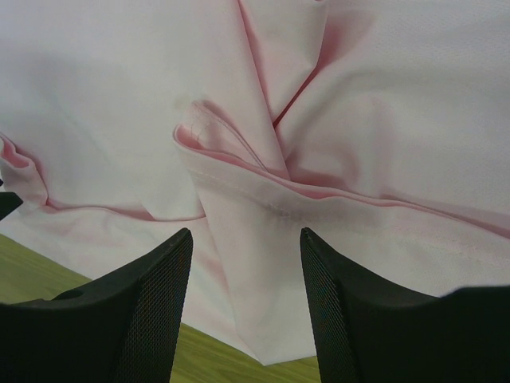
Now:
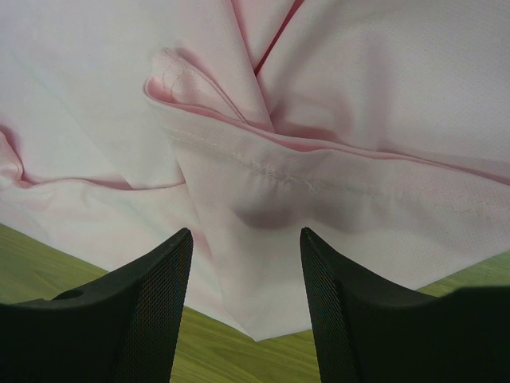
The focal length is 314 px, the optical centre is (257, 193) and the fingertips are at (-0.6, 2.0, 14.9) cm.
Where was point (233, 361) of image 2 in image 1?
out of view
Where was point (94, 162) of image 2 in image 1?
[119, 193]
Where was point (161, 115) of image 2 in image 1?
[187, 158]
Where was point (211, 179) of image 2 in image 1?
[232, 218]
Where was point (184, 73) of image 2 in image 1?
[211, 123]
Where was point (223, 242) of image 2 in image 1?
[239, 274]
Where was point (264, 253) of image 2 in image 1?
[276, 285]
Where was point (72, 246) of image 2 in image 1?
[89, 268]
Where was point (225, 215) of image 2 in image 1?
[242, 250]
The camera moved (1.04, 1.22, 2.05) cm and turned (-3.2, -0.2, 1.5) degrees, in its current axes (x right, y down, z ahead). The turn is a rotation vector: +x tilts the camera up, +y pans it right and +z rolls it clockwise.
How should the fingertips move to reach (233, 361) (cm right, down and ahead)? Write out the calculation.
Same point in image 1: out of view, so can't triangulate
Estimated depth ≈ 25.9 cm
Right of the camera ≈ -1.9 cm
Down from the camera ≈ 14.0 cm
Offset = (right, down, depth) - fingertips = (-1.9, 14.0, 25.9) - (-0.6, 2.0, 14.9) = (-1.3, 12.0, 11.0) cm
Between the fingers? no
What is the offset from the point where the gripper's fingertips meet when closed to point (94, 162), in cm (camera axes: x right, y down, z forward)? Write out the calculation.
Same point in image 1: (119, 193)
Lens distortion: small
Without the rotation = (119, 193) rotated by (3.2, 0.2, -1.5) degrees = (120, 179)
Shift in x = 120 - 94 = 26 px
Pixels from centre = 120 - 257 = -137 px
Depth = (focal length · move right - pixels from centre · move ahead) / shift = (314 · 1.04 - (-137) · 2.05) / 26 = (326.56 - (-280.85)) / 26 = 607.41 / 26 = 23.4 cm
Right of the camera ≈ -12.3 cm
Down from the camera ≈ -2.3 cm
Offset = (right, down, depth) - fingertips = (-12.3, -2.3, 23.4) - (-0.6, 2.0, 14.9) = (-11.7, -4.3, 8.5) cm
Between the fingers? no
